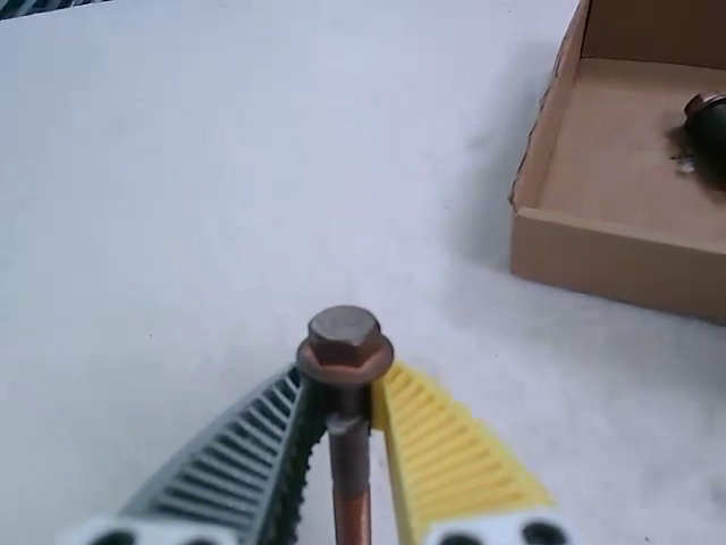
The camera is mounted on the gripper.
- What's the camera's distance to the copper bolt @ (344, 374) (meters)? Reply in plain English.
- The copper bolt @ (344, 374) appears at a camera distance of 0.106 m.
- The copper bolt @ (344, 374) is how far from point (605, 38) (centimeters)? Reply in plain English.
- Taking depth into account, point (605, 38) and the copper bolt @ (344, 374) are 24.3 cm apart.
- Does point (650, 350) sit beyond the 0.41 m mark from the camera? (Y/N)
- N
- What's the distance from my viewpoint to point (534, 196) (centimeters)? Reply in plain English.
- The distance from the camera to point (534, 196) is 21.5 cm.
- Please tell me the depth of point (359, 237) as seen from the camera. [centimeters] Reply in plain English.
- Relative to the camera, point (359, 237) sits at a depth of 23.7 cm.
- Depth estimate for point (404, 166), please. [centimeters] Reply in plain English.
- The distance from the camera to point (404, 166) is 25.6 cm.
